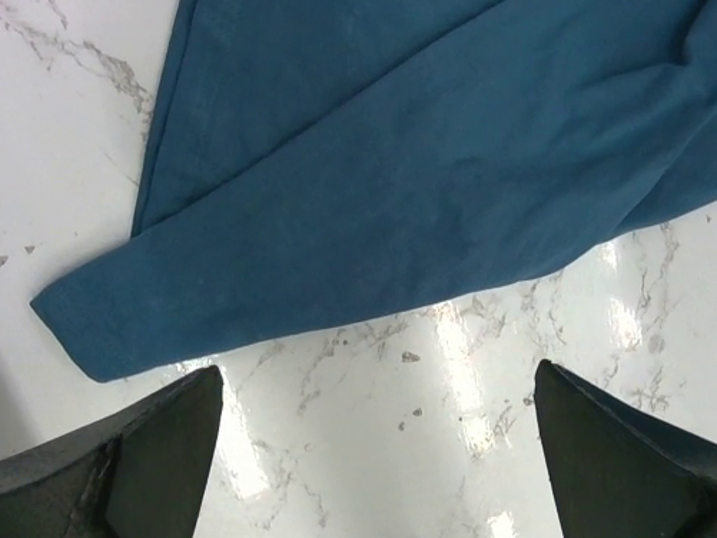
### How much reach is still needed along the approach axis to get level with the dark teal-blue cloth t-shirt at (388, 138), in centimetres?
The along-axis distance from the fingertips to the dark teal-blue cloth t-shirt at (388, 138) works out to 17 cm.

